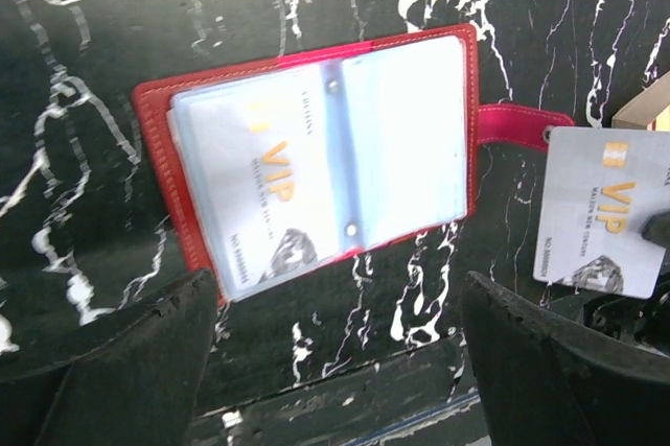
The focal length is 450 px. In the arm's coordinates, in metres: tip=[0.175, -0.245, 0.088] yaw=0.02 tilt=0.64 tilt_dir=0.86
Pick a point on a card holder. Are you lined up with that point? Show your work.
Card holder: pixel (160, 157)
Spot straight below the gripper: (275, 212)
Gap right in the picture: about -0.043 m
Gap up in the picture: about 0.030 m
Picture right, in the arm's axes = (cos(yaw), sin(yaw)) = (cos(0.02), sin(0.02)) = (1.000, 0.020)
Picture up, in the arm's axes = (-sin(yaw), cos(yaw)) = (-0.020, 1.000)
Move = gap right * picture right + gap up * picture up = -0.043 * (1.000, 0.020) + 0.030 * (-0.020, 1.000) = (-0.044, 0.029) m
Goal = tip + move = (0.175, -0.245) + (-0.044, 0.029) = (0.131, -0.216) m
Distance to move = sqrt((-0.044)^2 + 0.029^2) = 0.053 m
Lined up (within 0.02 m)? 0.053 >= 0.02, so no
